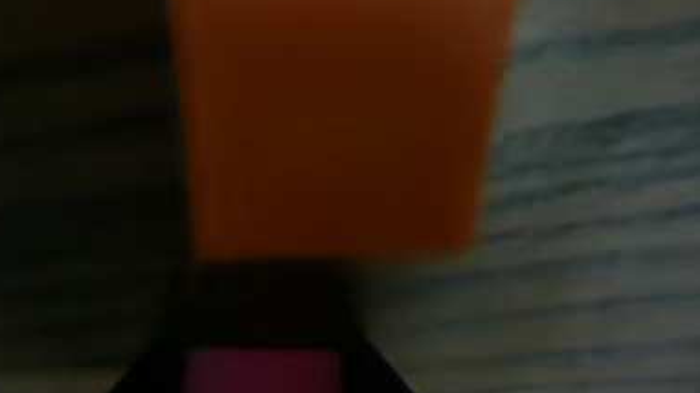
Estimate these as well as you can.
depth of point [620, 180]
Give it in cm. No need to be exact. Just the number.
9

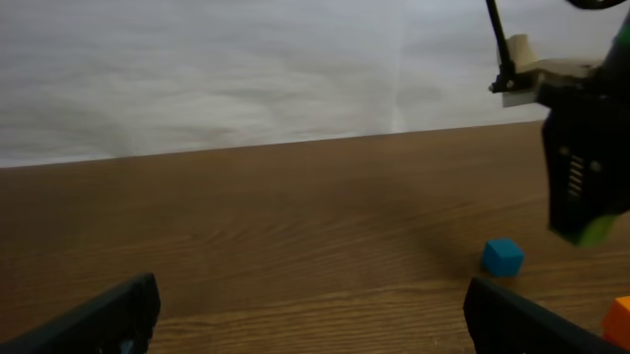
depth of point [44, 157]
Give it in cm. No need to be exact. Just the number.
58

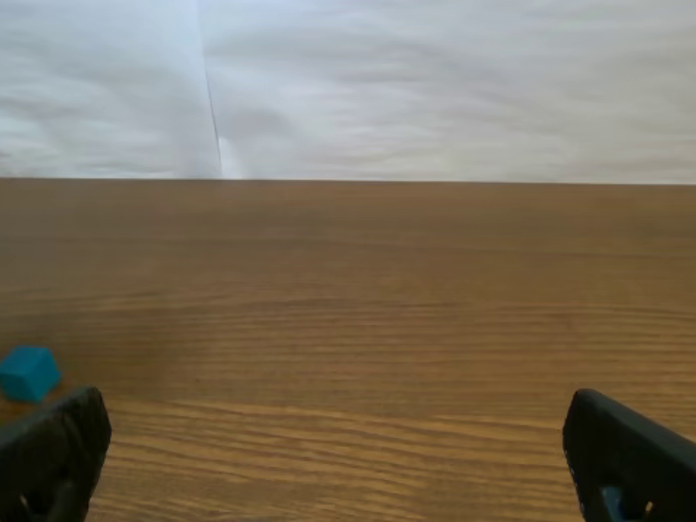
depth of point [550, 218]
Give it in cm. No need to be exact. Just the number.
53

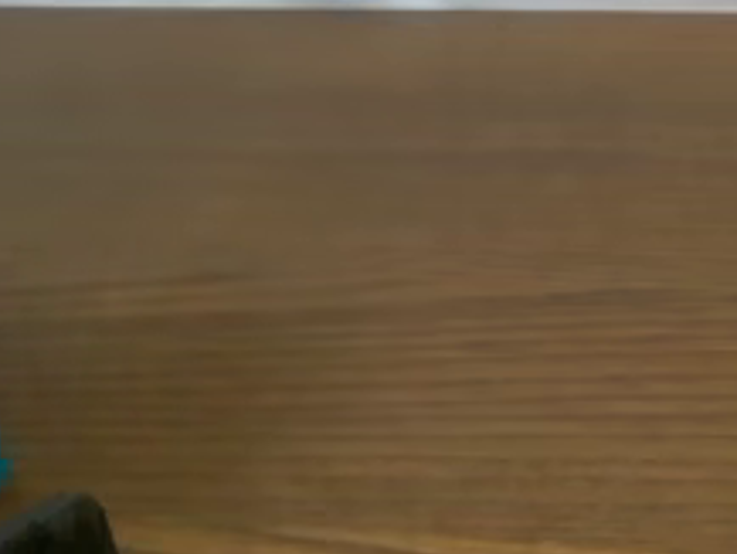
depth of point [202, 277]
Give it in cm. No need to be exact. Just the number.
46

